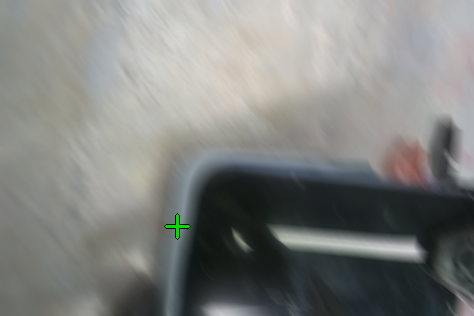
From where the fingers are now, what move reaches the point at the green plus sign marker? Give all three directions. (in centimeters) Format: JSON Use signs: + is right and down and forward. {"right_cm": -1.8, "down_cm": -2.2, "forward_cm": 0.9}
